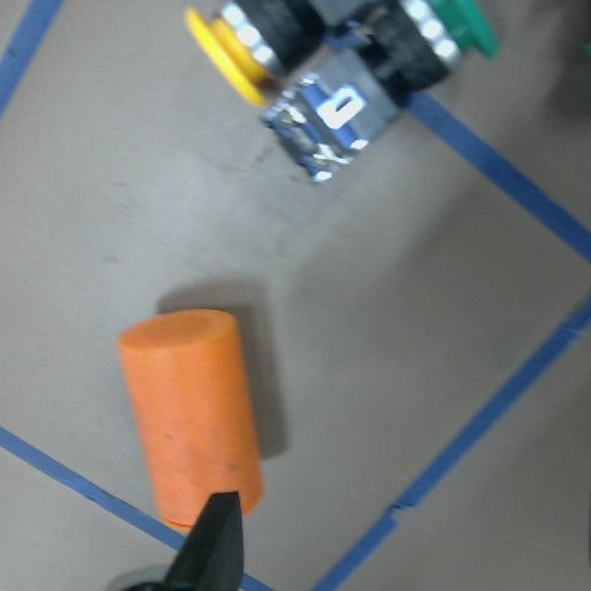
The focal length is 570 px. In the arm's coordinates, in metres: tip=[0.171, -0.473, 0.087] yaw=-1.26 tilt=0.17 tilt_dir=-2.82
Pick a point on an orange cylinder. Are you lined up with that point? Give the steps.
Orange cylinder: at (184, 363)
Spot straight below the gripper: (395, 362)
Gap right in the picture: about -0.082 m
Gap up in the picture: about 0.017 m
Picture right, in the arm's axes = (cos(yaw), sin(yaw)) = (cos(-1.26), sin(-1.26)) = (0.306, -0.952)
Picture up, in the arm's axes = (-sin(yaw), cos(yaw)) = (0.952, 0.306)
Move = gap right * picture right + gap up * picture up = -0.082 * (0.306, -0.952) + 0.017 * (0.952, 0.306) = (-0.009, 0.083) m
New position = tip + move = (0.171, -0.473) + (-0.009, 0.083) = (0.162, -0.390) m
Length of the move = sqrt((-0.009)^2 + 0.083^2) = 0.083 m
Lined up (within 0.02 m)? 0.083 >= 0.02, so no
